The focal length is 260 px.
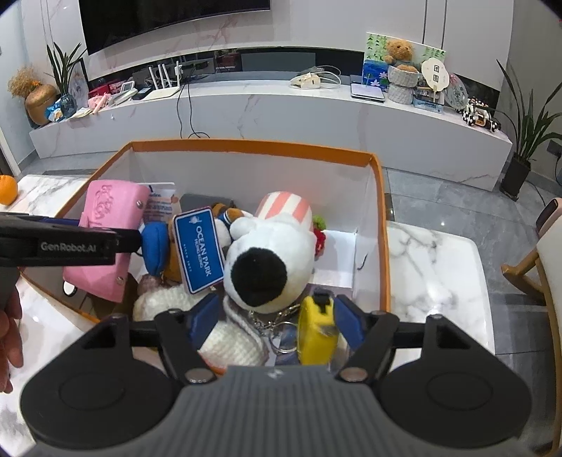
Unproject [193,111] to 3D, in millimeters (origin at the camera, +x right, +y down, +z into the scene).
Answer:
(-412, -601, 1125)

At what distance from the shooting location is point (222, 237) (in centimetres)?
21.1

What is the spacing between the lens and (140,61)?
46.01 inches

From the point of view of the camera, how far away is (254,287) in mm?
174

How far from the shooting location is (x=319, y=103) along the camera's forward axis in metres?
0.989

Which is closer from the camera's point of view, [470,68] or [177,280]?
[177,280]

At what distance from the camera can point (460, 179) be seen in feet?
3.417

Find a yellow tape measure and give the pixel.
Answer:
(318, 329)

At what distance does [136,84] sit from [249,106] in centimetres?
86.0

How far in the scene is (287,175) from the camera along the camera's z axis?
0.271 m

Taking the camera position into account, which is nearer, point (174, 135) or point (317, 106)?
point (317, 106)

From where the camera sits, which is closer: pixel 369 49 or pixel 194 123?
pixel 369 49

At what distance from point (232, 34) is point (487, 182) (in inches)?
58.18

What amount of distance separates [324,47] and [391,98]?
40.4cm

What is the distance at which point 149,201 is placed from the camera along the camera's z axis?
0.214 metres

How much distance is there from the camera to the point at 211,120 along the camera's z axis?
1.146m

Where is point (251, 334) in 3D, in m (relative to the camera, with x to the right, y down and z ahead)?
(-0.022, 0.081, 0.206)

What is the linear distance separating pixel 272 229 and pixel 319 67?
1286 millimetres
